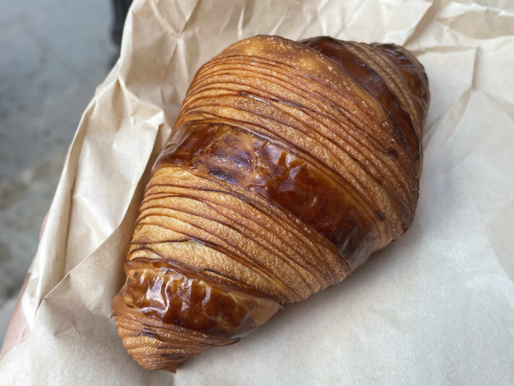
| true length of the croissant near (269, 190) (centimetres) | 15.0 |
| estimated width of the croissant near (269, 190) (centimetres) | 8.7 |
